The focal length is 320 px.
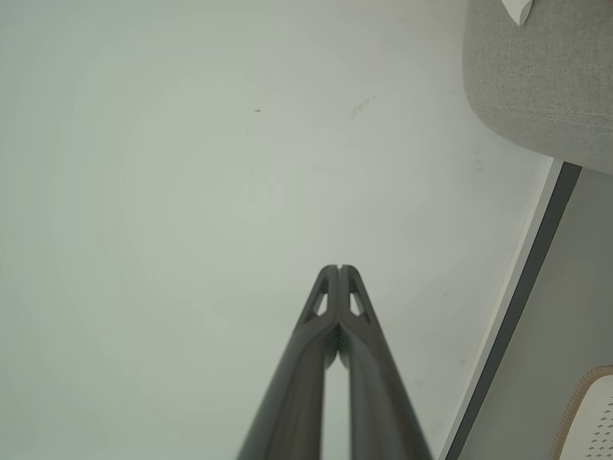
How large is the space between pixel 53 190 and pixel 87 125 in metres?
0.142

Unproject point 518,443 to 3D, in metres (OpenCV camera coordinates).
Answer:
(0.480, 0.488, 0.607)

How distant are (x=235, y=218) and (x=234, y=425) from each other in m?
0.593

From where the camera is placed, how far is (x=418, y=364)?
71.5 centimetres

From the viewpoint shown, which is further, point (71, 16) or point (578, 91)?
point (71, 16)

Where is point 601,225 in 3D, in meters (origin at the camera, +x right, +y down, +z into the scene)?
(0.521, -0.011, 0.484)

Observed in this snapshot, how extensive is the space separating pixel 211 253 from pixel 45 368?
536mm

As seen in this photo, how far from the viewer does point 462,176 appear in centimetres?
55.1

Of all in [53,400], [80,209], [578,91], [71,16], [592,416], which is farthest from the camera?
[53,400]

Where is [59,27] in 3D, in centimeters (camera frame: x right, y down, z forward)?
(-36.8, -30.2, 50.6)

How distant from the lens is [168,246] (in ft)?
2.067

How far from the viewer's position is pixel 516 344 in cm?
66.0

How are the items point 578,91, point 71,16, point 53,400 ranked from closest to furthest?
1. point 578,91
2. point 71,16
3. point 53,400

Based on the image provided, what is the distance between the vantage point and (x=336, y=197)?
0.577m

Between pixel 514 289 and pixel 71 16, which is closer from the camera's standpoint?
pixel 71 16

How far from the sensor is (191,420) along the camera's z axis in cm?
81.1

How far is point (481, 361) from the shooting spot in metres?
0.696

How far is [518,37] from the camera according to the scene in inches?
9.41

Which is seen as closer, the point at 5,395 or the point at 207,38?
the point at 207,38

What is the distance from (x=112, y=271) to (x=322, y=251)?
0.423 metres

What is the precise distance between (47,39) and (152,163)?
223 mm

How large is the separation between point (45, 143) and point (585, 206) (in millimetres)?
969

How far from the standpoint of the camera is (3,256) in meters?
0.652
